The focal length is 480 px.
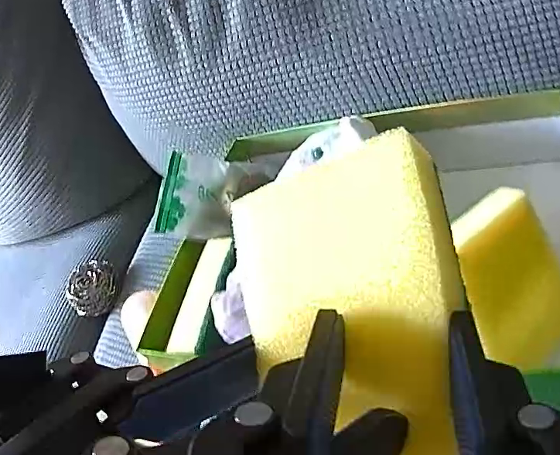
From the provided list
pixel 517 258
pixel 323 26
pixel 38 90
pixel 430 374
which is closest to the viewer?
pixel 430 374

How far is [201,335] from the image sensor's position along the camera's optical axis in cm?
28.5

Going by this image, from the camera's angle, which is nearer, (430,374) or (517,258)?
(430,374)

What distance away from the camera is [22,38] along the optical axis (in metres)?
0.452

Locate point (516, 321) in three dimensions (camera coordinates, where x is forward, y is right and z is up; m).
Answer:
(0.213, 0.115, -0.048)

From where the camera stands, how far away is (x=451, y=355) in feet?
0.324

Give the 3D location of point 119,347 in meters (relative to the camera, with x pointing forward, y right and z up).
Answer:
(0.418, -0.153, -0.109)

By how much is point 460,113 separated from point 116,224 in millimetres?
421

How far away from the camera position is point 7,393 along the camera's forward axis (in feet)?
0.431

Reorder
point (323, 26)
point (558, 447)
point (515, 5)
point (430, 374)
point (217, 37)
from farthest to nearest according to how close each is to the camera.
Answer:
1. point (217, 37)
2. point (323, 26)
3. point (515, 5)
4. point (430, 374)
5. point (558, 447)

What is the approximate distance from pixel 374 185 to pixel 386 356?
4.4cm

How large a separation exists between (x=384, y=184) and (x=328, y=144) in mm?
212

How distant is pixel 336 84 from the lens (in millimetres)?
334

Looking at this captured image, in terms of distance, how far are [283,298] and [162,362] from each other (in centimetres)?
18.9

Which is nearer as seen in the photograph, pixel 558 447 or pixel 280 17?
pixel 558 447

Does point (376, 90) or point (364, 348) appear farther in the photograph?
point (376, 90)

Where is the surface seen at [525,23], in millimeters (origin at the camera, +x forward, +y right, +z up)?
(255, 151, 132)

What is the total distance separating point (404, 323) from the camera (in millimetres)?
112

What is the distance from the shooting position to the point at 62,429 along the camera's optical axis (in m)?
0.114

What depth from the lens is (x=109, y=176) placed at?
559 mm

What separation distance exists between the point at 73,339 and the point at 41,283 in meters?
0.136

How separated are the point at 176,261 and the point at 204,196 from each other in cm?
5.2

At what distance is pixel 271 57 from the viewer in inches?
13.32
